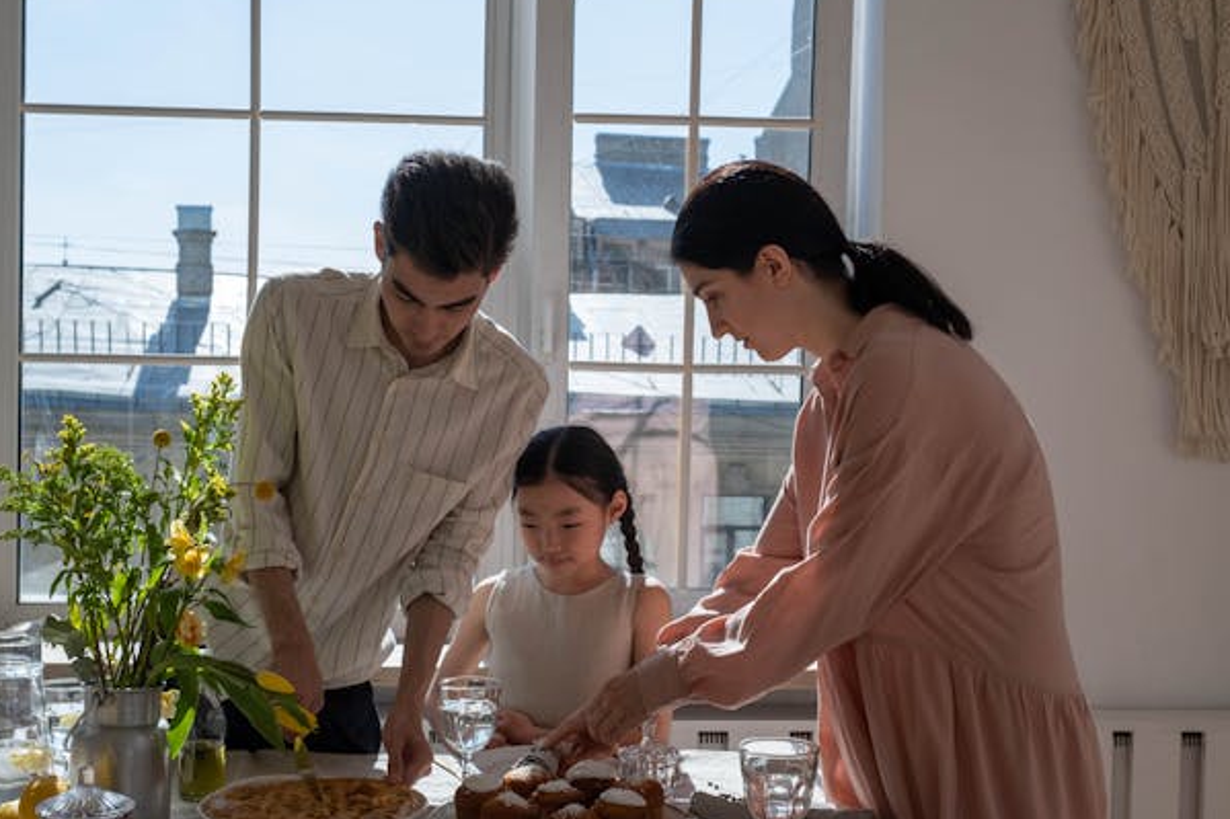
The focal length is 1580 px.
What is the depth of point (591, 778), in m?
1.691
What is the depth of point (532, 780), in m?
1.705
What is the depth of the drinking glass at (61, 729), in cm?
185.9
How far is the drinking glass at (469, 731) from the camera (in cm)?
176.5
